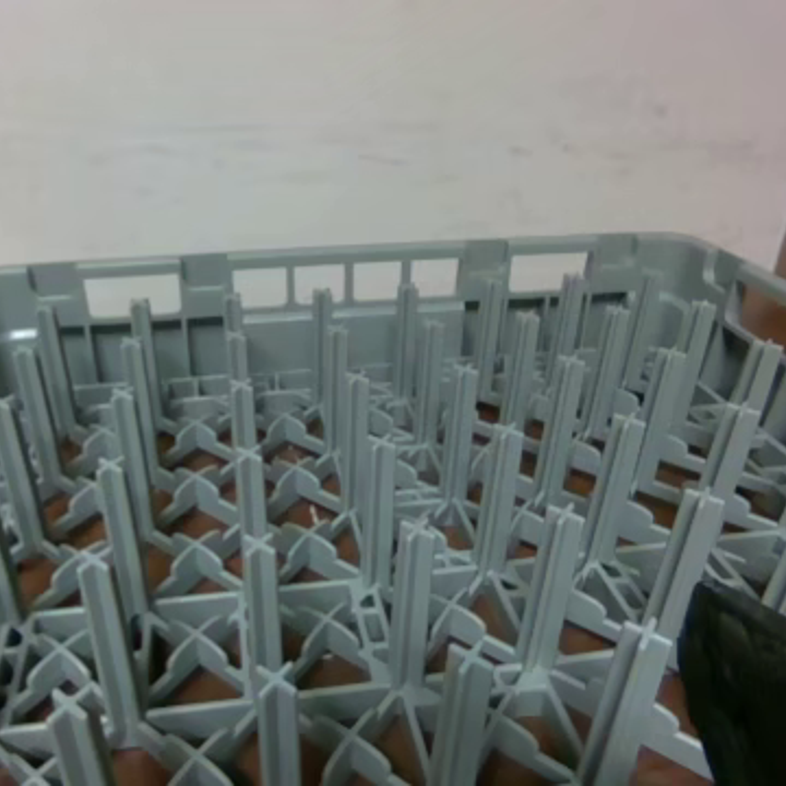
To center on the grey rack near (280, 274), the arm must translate left.
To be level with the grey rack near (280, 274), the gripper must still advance 420 mm.
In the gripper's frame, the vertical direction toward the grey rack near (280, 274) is down.
